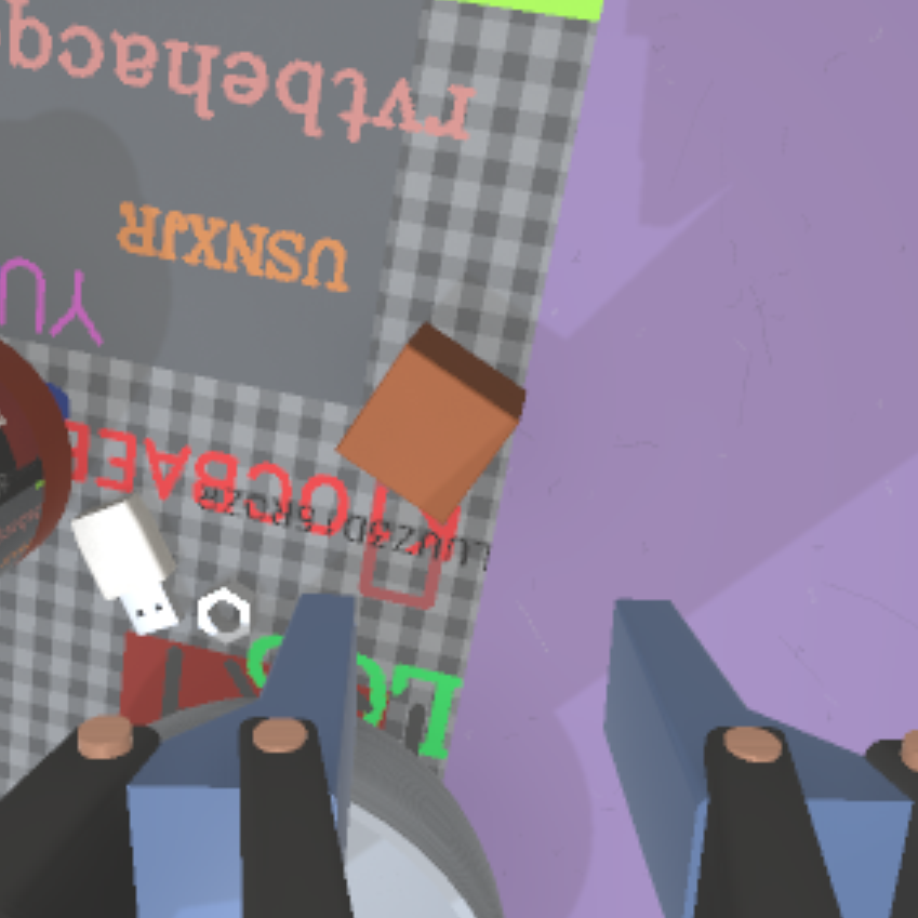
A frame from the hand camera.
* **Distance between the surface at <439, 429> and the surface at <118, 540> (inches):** 4 inches
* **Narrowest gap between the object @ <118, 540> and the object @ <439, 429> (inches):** 2 inches
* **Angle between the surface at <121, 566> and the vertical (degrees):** 90 degrees
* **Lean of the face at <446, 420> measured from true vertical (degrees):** 90 degrees
